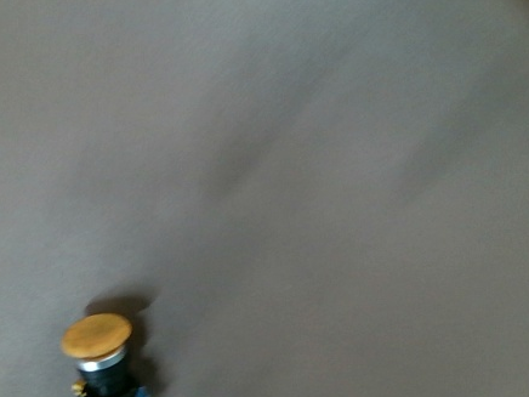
(1) Planning a pinch grasp on the yellow-capped button: how wide is it? Reply in plain English.
Solution: I'd put it at 1.5 in.
